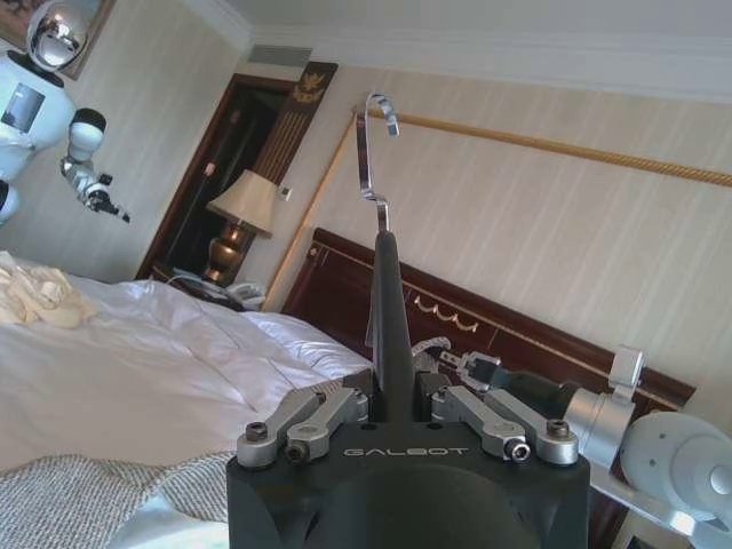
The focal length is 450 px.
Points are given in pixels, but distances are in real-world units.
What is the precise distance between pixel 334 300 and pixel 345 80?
5.012 feet

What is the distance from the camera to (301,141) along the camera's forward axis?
3.074 metres

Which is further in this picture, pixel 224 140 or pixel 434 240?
pixel 224 140

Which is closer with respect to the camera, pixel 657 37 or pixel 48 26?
pixel 48 26

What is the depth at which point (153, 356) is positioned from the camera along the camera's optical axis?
48.14 inches

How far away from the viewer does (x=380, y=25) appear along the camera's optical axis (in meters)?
2.835

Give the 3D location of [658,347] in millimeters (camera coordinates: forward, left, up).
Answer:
(1681, -1087, -248)

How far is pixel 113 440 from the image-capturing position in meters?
0.777

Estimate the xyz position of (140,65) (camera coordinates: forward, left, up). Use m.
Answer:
(3.266, 1.670, 1.574)

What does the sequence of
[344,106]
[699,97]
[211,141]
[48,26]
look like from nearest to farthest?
[48,26] → [699,97] → [344,106] → [211,141]

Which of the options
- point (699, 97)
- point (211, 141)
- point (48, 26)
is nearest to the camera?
point (48, 26)

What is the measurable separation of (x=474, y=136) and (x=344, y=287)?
3.447ft

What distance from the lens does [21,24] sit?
2.723 m

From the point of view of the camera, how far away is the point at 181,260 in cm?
383.4

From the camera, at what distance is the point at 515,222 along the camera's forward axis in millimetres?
2109

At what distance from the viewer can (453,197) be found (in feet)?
7.606

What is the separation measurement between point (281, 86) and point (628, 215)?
8.451 ft

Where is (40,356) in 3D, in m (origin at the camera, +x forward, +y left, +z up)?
(0.935, 0.686, -0.158)

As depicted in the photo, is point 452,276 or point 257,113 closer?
point 452,276

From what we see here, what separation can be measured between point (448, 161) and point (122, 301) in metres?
1.679

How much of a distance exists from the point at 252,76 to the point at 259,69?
78 millimetres

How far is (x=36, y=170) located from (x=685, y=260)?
3.785 metres

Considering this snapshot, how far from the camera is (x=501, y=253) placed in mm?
2103
